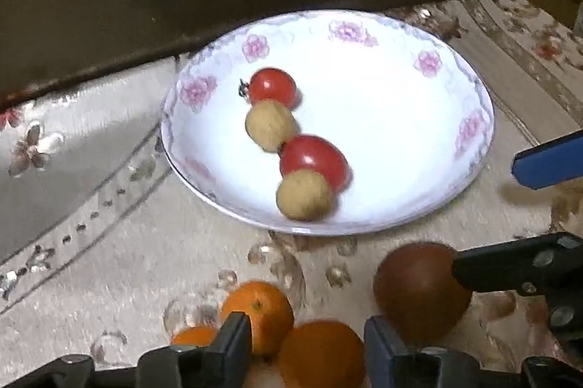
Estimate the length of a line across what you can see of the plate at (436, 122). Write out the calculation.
Actual span: about 17.6 cm
Opposite edges: (160, 123), (494, 123)
Span in the image = 494 - 160 = 334 px
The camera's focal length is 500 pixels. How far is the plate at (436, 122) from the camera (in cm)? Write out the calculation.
Depth = focal length * actual span / span in the image = 500 * 17.6 / 334 = 26.3 cm
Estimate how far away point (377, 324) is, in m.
0.14
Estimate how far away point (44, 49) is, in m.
0.29
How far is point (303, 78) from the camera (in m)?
0.31
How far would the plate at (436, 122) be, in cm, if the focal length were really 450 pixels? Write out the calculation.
Depth = focal length * actual span / span in the image = 450 * 17.6 / 334 = 23.7 cm
